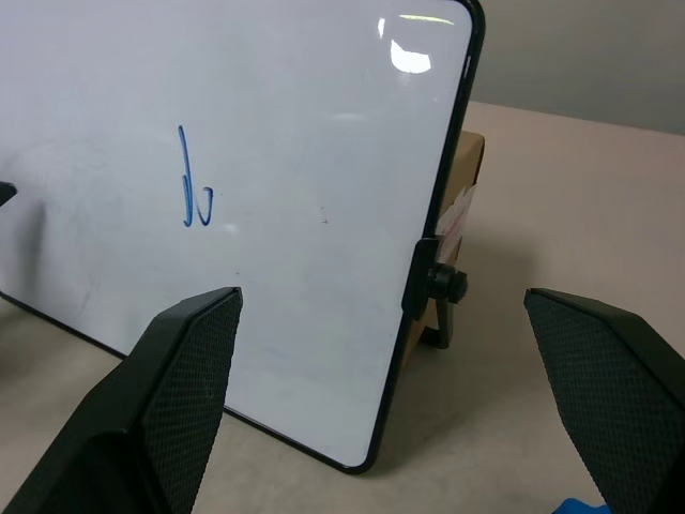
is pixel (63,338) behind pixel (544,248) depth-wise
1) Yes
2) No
2) No
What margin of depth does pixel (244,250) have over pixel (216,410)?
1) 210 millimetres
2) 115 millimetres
2) 115 millimetres
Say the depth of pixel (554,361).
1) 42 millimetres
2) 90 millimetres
2) 90 millimetres
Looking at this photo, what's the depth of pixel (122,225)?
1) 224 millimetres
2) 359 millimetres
1) 224 millimetres
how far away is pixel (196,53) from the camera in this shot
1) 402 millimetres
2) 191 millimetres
2) 191 millimetres
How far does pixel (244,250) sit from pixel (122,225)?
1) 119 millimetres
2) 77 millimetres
2) 77 millimetres
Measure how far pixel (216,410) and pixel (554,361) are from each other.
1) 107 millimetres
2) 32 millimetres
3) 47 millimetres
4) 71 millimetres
4) 71 millimetres
